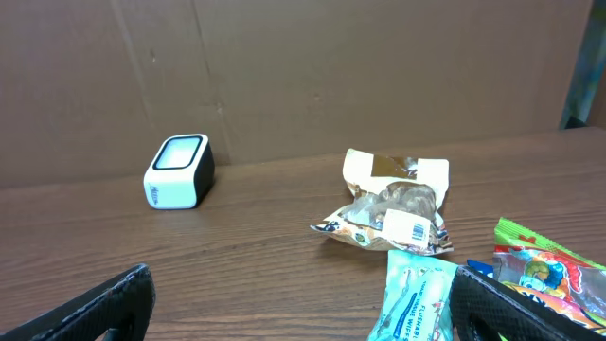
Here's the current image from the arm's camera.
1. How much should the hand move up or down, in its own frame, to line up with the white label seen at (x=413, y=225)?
Down 13.1 centimetres
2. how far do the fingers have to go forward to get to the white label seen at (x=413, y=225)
21.7 centimetres
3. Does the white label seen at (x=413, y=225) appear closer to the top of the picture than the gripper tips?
Yes
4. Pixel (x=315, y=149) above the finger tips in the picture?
Yes
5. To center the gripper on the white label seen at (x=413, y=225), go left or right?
Right
